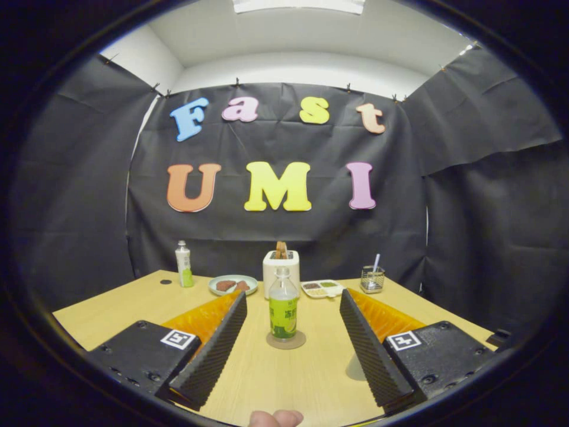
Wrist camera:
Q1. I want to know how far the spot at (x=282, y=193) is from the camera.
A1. approximately 91.4 centimetres

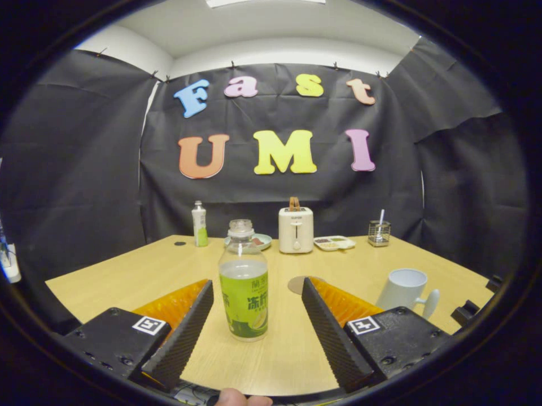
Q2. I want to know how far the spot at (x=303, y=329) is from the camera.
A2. approximately 21.5 centimetres

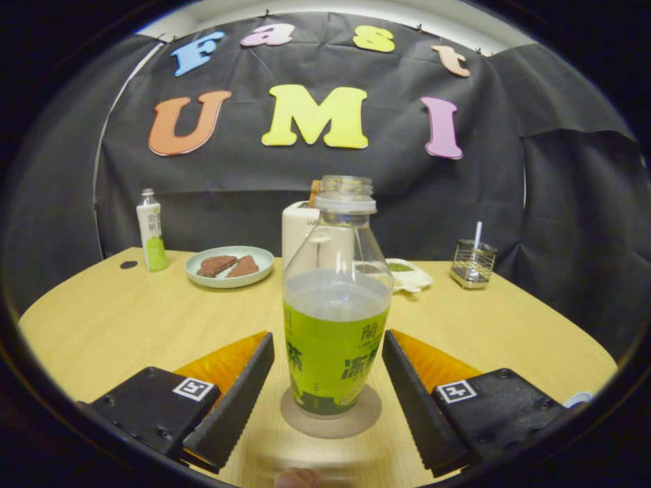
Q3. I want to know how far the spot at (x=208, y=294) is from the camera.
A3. approximately 34.8 centimetres

